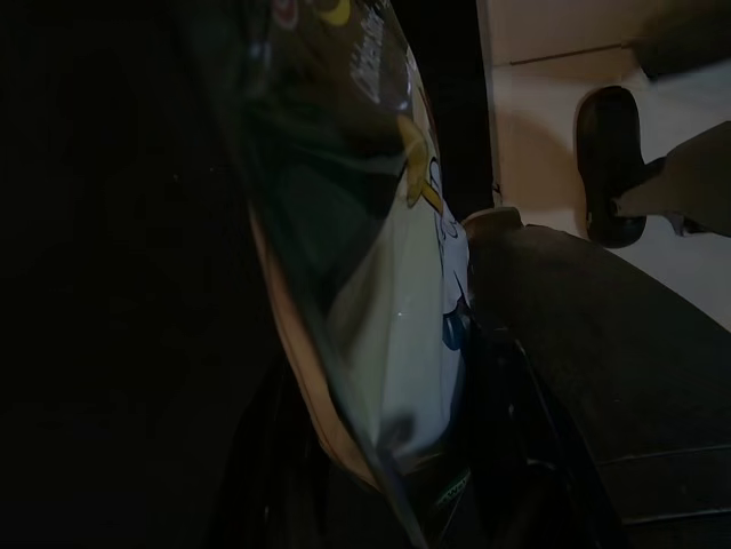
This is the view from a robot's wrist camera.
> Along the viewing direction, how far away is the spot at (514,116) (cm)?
54.5
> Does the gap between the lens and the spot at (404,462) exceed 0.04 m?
Yes.
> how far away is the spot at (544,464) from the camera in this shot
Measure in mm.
66
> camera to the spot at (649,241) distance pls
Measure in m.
0.587
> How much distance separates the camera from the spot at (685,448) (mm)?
102
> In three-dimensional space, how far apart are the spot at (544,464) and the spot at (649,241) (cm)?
62.5
